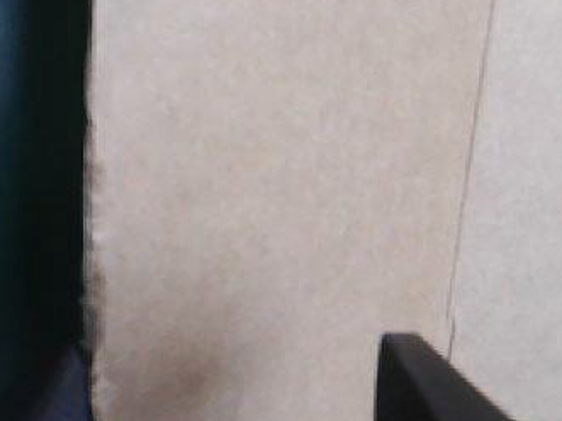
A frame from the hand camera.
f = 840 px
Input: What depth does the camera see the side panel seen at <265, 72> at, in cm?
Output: 15.0 centimeters
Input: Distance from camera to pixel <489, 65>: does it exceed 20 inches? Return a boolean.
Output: false
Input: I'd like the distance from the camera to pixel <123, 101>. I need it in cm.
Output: 13.6 centimeters
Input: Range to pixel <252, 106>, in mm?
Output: 150 millimeters
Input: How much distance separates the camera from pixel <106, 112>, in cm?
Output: 13.5 centimeters
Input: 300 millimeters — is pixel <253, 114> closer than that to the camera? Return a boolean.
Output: true
